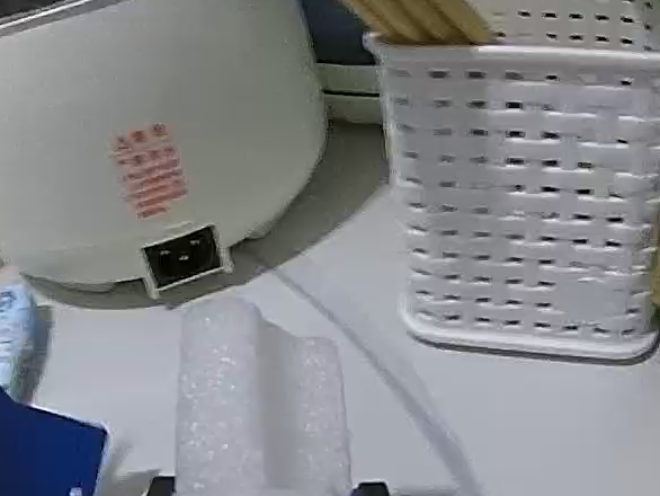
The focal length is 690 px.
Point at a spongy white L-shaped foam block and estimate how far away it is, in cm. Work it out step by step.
Position in the image: (260, 466)
Endpoints: (174, 454), (350, 457)
Apparent span = sqrt((350 - 174)**2 + (457 - 454)**2) = 176 px
Actual span ~ 3.1 cm
Distance = focal length * actual span / apparent span = 690 * 3.1 / 176 = 12.2 cm
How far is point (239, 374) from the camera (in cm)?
12.6
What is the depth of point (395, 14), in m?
0.17
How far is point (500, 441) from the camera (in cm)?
21.4
